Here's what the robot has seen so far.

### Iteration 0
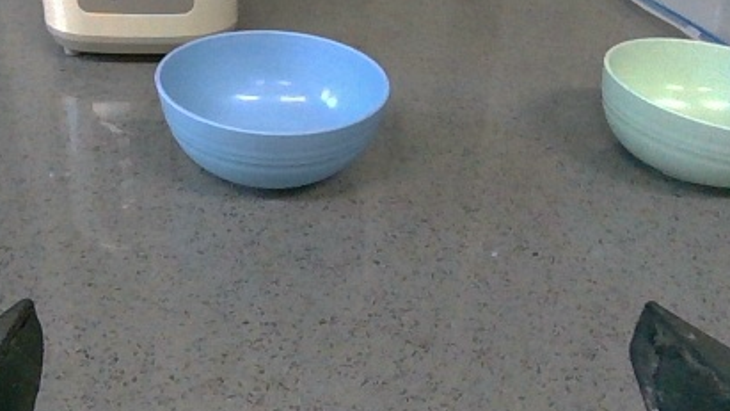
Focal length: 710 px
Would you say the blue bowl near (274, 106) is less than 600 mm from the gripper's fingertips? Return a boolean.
True

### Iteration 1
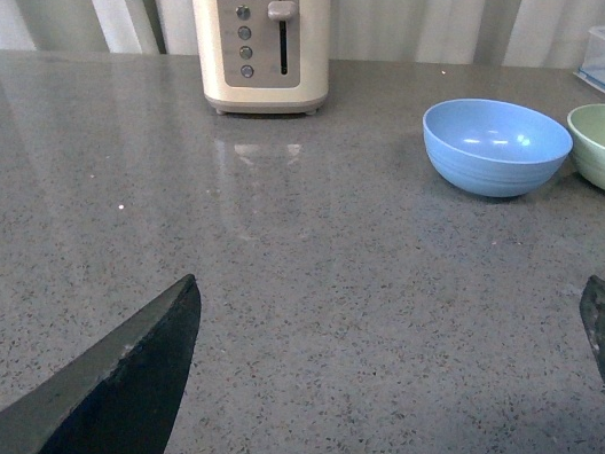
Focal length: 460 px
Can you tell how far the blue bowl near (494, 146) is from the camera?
476 mm
